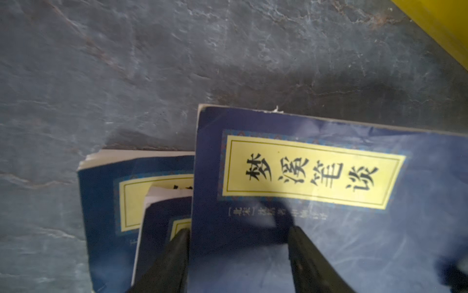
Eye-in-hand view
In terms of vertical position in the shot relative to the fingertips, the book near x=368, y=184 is further up.
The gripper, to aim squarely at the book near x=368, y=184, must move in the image up.
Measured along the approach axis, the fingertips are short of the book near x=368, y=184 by 1 cm.
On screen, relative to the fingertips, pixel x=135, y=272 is lower.
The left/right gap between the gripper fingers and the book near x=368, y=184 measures 8 cm right.
